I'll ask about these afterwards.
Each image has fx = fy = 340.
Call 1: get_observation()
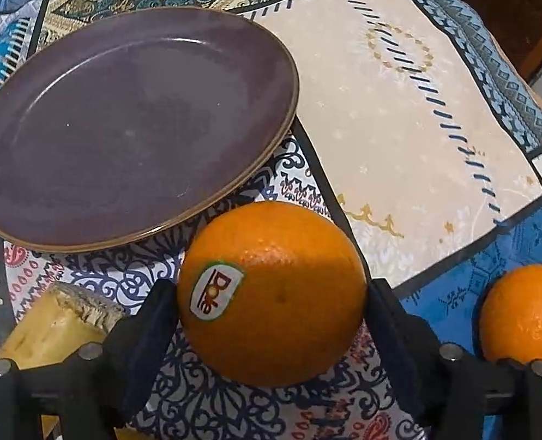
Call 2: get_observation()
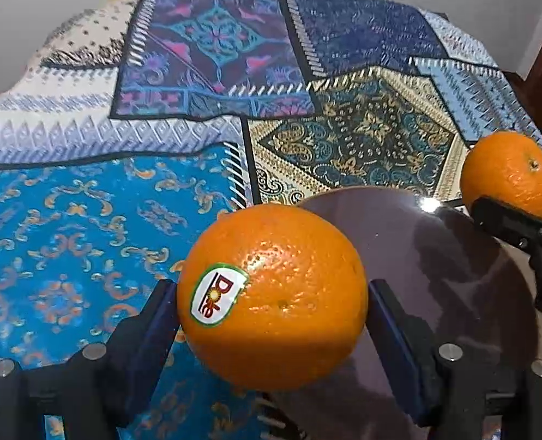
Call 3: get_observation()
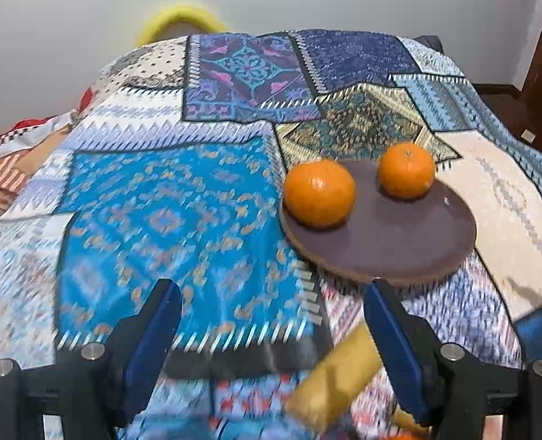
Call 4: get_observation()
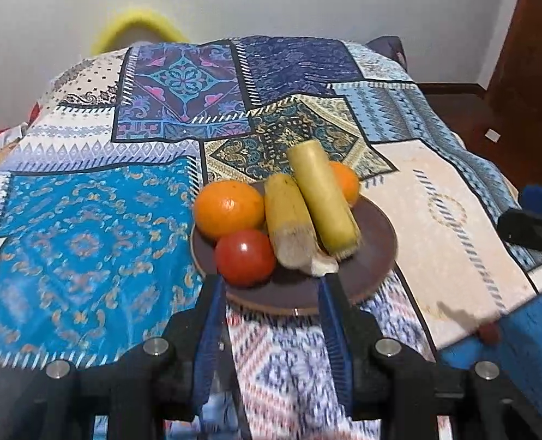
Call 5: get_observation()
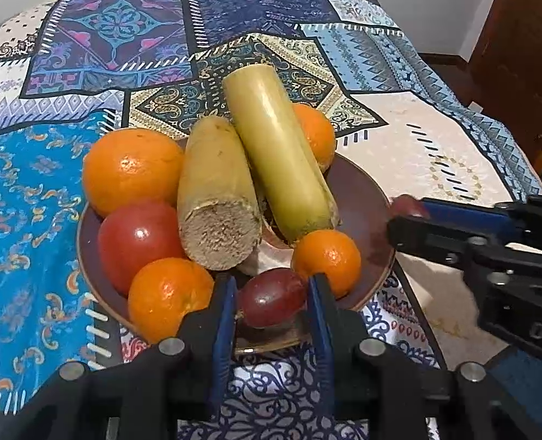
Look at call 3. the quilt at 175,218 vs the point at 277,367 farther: the quilt at 175,218
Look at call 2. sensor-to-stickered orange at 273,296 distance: 3.7 inches
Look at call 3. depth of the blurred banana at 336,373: 7.8 inches
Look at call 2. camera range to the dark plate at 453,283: 8.1 inches
